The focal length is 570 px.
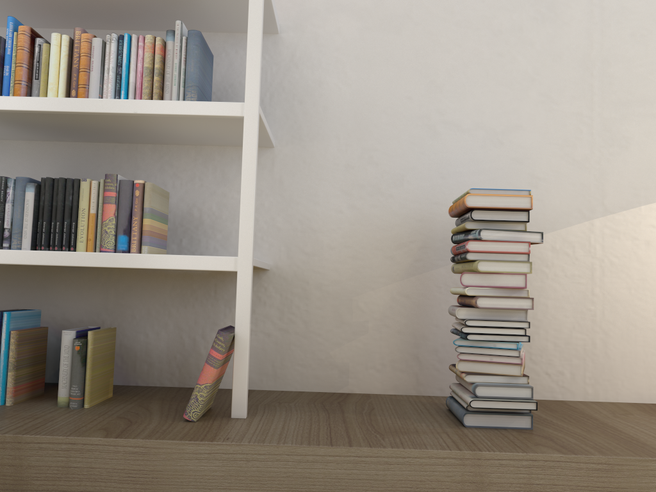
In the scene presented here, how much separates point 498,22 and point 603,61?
16.7 inches

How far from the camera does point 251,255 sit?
167 cm

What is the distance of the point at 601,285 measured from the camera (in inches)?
82.9

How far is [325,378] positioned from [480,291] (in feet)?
2.34

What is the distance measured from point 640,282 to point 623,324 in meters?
0.17

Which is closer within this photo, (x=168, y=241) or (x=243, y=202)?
(x=243, y=202)

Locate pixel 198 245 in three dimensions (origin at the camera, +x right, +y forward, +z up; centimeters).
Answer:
(-49, 214, 0)

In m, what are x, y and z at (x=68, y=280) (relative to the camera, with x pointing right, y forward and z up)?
(-0.97, 2.13, -0.13)

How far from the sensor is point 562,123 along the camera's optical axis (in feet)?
7.05

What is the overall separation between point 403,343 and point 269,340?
0.50m

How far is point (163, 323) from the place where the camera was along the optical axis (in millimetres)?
2117

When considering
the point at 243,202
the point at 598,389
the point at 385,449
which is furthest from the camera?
the point at 598,389

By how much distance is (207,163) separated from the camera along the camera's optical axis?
216 centimetres

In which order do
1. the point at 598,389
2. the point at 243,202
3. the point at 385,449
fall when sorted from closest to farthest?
the point at 385,449 < the point at 243,202 < the point at 598,389

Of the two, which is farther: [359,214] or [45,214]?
[359,214]

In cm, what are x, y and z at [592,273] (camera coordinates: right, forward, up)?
(98, 211, -10)

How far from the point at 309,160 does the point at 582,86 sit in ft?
3.52

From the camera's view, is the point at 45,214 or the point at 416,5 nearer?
the point at 45,214

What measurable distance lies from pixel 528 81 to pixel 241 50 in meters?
1.11

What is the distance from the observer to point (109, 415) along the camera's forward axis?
1.63 metres

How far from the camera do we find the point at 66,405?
171 cm

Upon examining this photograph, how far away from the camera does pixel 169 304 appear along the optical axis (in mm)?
2121

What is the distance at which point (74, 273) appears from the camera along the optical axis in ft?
7.00
